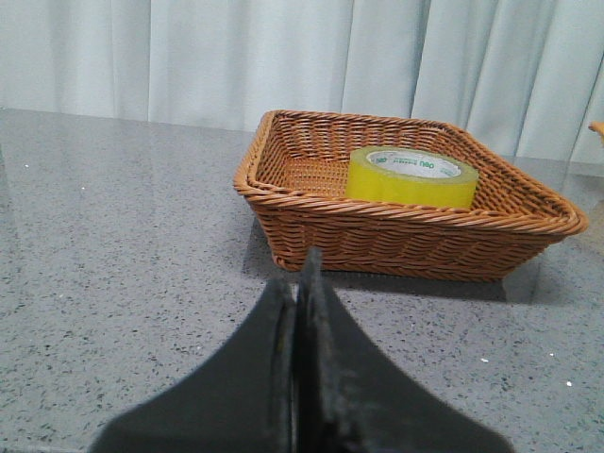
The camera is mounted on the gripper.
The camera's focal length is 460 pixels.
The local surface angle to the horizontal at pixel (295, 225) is 63 degrees.
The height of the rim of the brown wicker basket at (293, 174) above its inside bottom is 5.9 centimeters.
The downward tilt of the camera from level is 23 degrees.
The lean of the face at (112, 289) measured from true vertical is 90 degrees.
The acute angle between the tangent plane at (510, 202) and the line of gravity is 24 degrees.
